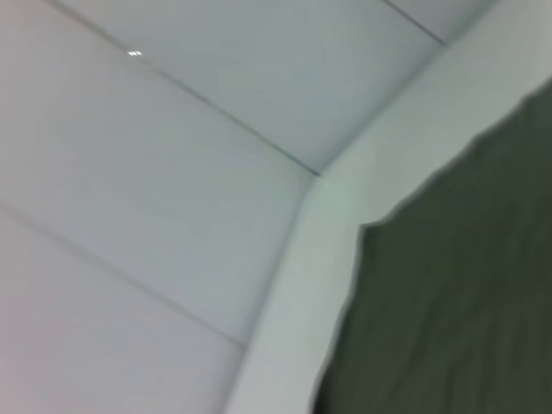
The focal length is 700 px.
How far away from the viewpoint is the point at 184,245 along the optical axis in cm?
117.2

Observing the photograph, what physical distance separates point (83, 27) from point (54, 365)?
1.973 feet

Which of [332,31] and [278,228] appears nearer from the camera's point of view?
[332,31]

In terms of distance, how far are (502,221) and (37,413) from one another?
0.66 m

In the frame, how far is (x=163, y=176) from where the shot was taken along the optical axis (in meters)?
1.21

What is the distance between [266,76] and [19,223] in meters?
0.47

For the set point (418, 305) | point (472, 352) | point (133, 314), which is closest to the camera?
point (472, 352)

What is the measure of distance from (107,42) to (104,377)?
23.65 inches

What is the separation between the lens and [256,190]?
130.1 centimetres

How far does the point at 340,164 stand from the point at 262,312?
29.8 cm

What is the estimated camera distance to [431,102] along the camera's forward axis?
0.97 metres

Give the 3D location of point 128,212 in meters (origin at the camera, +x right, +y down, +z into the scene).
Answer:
(-0.237, 0.008, 1.146)

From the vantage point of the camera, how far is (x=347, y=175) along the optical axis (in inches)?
46.21

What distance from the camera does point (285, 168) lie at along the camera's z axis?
1.36 metres

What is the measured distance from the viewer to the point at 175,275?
44.84 inches

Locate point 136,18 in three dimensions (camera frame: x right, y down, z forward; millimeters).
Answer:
(-239, -326, 1227)

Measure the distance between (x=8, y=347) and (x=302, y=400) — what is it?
0.42m

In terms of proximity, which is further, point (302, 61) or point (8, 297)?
point (302, 61)

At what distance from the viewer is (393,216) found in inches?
33.50

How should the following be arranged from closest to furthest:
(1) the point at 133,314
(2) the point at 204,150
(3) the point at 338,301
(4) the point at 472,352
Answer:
(4) the point at 472,352 → (3) the point at 338,301 → (1) the point at 133,314 → (2) the point at 204,150

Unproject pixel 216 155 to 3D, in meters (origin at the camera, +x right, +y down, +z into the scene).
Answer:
(-0.109, -0.095, 1.290)

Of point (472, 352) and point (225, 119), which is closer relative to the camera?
point (472, 352)

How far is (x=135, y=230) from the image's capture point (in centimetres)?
114.0
